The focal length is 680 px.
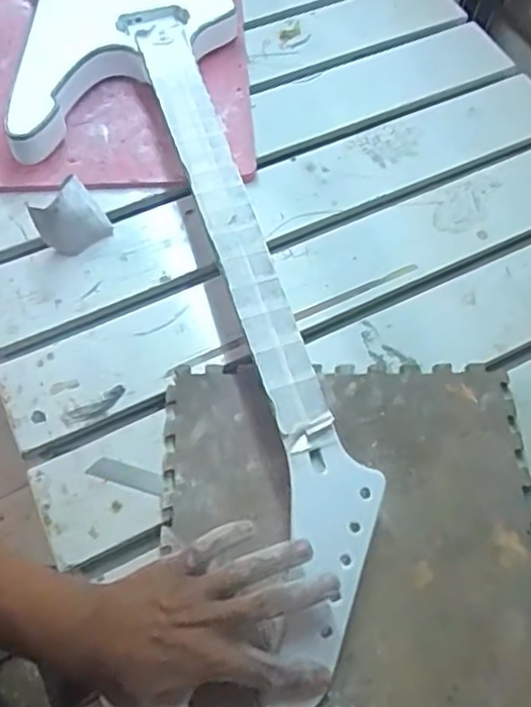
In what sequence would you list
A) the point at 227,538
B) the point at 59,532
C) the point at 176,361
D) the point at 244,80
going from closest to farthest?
the point at 227,538, the point at 59,532, the point at 176,361, the point at 244,80

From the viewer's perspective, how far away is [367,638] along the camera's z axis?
544 millimetres

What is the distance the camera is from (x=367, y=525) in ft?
1.772

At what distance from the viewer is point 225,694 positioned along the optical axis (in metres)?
0.515

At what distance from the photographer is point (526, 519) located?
0.586 m

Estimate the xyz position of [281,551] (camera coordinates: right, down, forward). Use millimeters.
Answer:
(11, 138, 499)

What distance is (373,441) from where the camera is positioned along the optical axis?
0.601m

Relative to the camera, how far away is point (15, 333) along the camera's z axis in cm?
63.3

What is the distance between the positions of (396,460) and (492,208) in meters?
0.306

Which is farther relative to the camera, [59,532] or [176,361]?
[176,361]

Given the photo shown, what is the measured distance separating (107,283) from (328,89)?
35.8cm

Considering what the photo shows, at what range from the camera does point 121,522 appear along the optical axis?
57.5 cm

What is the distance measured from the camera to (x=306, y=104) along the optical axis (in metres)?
0.769

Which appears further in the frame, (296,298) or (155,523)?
(296,298)

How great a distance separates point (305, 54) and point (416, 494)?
535mm

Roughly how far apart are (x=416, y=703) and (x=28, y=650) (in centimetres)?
27.6

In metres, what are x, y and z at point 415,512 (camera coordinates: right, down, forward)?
(0.121, 0.128, 0.582)

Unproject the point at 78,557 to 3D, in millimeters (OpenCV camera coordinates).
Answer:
(-151, 162, 563)

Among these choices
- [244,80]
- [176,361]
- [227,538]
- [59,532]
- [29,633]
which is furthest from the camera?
[244,80]

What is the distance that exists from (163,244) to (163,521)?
0.884ft

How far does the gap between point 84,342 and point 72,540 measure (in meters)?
0.175

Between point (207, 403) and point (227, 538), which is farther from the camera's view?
point (207, 403)

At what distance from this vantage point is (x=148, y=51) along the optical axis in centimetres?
69.7
